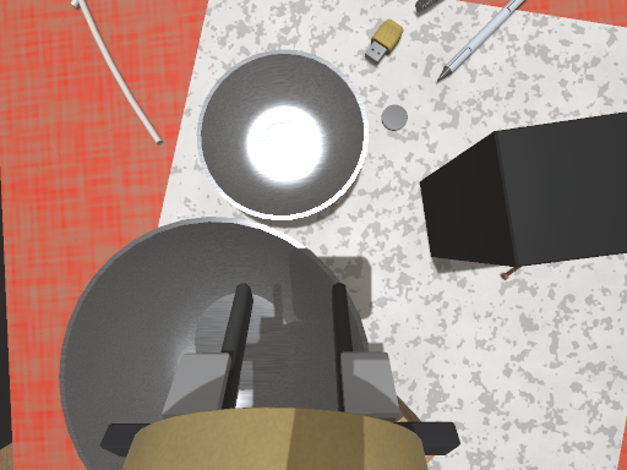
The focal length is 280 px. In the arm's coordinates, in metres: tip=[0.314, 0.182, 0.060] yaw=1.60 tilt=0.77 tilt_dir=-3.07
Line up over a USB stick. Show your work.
USB stick: pixel (383, 41)
Where the gripper would land if lowered straight down: (303, 275)
Offset right in the picture ≈ 0.061 m
Offset up in the picture ≈ 0.175 m
Picture right, in the arm's axes = (cos(yaw), sin(yaw)) = (cos(1.60), sin(1.60)) = (-0.029, 1.000)
Picture up, in the arm's axes = (-sin(yaw), cos(yaw)) = (-1.000, -0.029)
Move = offset right × picture right + offset up × picture up = 0.061 × (-0.029, 1.000) + 0.175 × (-1.000, -0.029) = (-0.177, 0.056) m
Target = tip + move = (0.314, 0.182) + (-0.177, 0.056) = (0.137, 0.238) m
Distance to move = √((-0.177)² + 0.056²) = 0.186 m
Lined up before moving (within 0.02 m)? 0.186 ≥ 0.02, so no
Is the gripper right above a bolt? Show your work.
Bolt: pixel (508, 273)
Where the gripper would land if lowered straight down: (303, 275)
Offset right in the picture ≈ 0.151 m
Offset up in the picture ≈ -0.001 m
Picture right, in the arm's axes = (cos(yaw), sin(yaw)) = (cos(1.60), sin(1.60)) = (-0.029, 1.000)
Picture up, in the arm's axes = (-sin(yaw), cos(yaw)) = (-1.000, -0.029)
Move = offset right × picture right + offset up × picture up = 0.151 × (-0.029, 1.000) + (-0.001) × (-1.000, -0.029) = (-0.003, 0.151) m
Target = tip + move = (0.314, 0.182) + (-0.003, 0.151) = (0.311, 0.333) m
Distance to move = √((-0.003)² + 0.151²) = 0.151 m
Lined up (within 0.02 m)? 0.151 ≥ 0.02, so no
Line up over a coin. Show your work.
Coin: pixel (394, 118)
Where the gripper would land if lowered straight down: (303, 275)
Offset right in the picture ≈ 0.070 m
Offset up in the picture ≈ 0.119 m
Picture right, in the arm's axes = (cos(yaw), sin(yaw)) = (cos(1.60), sin(1.60)) = (-0.029, 1.000)
Picture up, in the arm's axes = (-sin(yaw), cos(yaw)) = (-1.000, -0.029)
Move = offset right × picture right + offset up × picture up = 0.070 × (-0.029, 1.000) + 0.119 × (-1.000, -0.029) = (-0.121, 0.067) m
Target = tip + move = (0.314, 0.182) + (-0.121, 0.067) = (0.193, 0.249) m
Distance to move = √((-0.121)² + 0.067²) = 0.138 m
Lined up before moving (within 0.02 m)? 0.138 ≥ 0.02, so no
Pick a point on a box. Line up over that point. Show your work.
Box: pixel (533, 195)
Where the gripper would land if lowered straight down: (303, 275)
Offset right in the picture ≈ 0.103 m
Offset up in the picture ≈ 0.041 m
Picture right, in the arm's axes = (cos(yaw), sin(yaw)) = (cos(1.60), sin(1.60)) = (-0.029, 1.000)
Picture up, in the arm's axes = (-sin(yaw), cos(yaw)) = (-1.000, -0.029)
Move = offset right × picture right + offset up × picture up = 0.103 × (-0.029, 1.000) + 0.041 × (-1.000, -0.029) = (-0.044, 0.102) m
Target = tip + move = (0.314, 0.182) + (-0.044, 0.102) = (0.270, 0.284) m
Distance to move = √((-0.044)² + 0.102²) = 0.111 m
Lined up before moving (within 0.02 m)? 0.111 ≥ 0.02, so no
